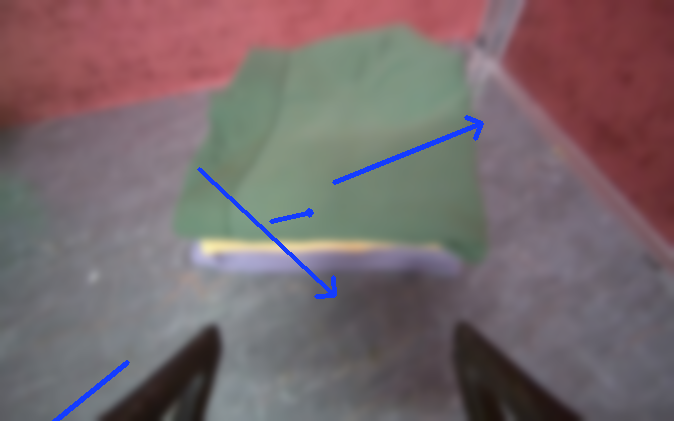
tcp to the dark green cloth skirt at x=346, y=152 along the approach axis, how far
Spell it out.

Nine centimetres.

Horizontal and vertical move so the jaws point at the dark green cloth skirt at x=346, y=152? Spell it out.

Right: one centimetre, up: five centimetres.

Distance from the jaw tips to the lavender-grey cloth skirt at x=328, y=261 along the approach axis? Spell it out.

Eight centimetres.

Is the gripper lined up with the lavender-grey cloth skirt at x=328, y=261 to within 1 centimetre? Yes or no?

No.

